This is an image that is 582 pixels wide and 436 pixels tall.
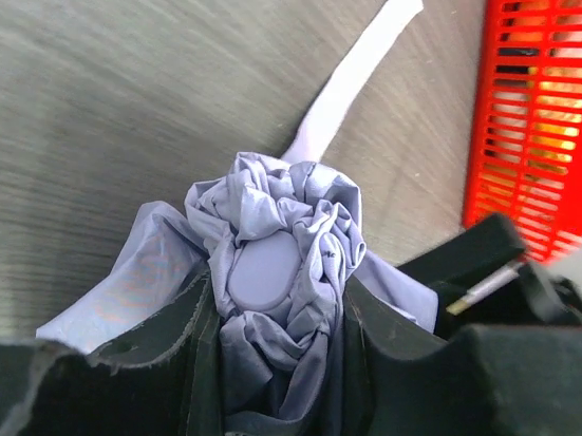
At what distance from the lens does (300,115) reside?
0.842 ft

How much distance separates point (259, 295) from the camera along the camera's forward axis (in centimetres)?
10.9

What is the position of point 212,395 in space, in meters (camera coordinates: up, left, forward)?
(-0.042, 0.019, 0.098)

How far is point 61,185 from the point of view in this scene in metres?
0.160

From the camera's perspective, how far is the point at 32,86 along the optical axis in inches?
5.64

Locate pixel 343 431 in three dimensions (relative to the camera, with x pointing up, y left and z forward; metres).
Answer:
(-0.051, -0.013, 0.099)

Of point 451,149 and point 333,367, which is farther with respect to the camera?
point 451,149

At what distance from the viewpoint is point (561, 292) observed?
16.6 centimetres

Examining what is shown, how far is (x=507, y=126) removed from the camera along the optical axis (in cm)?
46.8

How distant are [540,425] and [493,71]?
501 mm

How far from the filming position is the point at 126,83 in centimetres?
16.8

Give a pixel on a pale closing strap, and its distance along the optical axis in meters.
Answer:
(358, 61), 0.286 meters

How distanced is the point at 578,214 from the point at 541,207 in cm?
3.8

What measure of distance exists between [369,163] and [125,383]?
1.010 feet

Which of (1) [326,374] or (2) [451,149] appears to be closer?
(1) [326,374]

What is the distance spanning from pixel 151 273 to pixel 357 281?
7.2cm

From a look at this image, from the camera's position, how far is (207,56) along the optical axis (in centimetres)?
19.4

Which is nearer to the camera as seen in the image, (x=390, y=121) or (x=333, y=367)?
(x=333, y=367)
